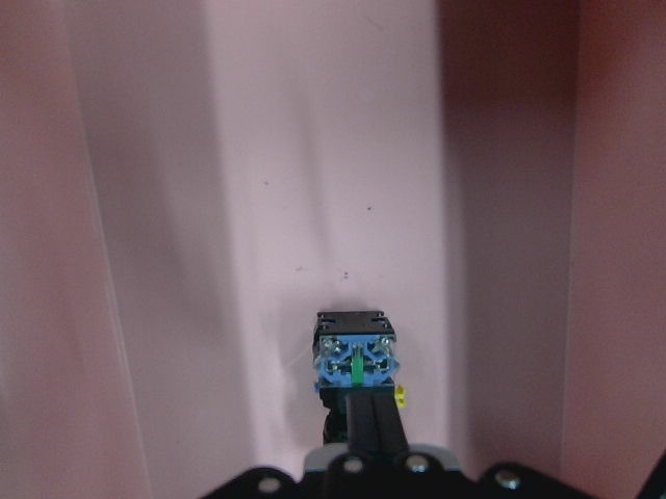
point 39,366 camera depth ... 14.0 cm
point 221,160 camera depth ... 21.0 cm
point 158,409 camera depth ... 23.3 cm
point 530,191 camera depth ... 22.0 cm
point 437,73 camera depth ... 20.7 cm
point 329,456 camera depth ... 13.1 cm
